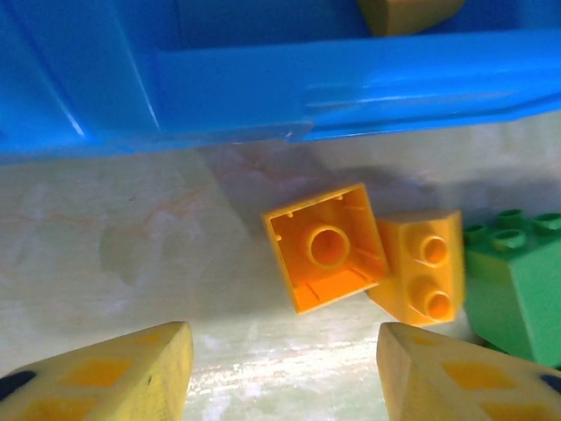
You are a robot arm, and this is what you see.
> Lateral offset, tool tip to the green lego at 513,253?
7.1 centimetres to the right to line up with the green lego at 513,253.
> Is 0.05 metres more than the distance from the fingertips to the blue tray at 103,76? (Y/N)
N
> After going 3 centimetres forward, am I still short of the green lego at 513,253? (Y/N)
N
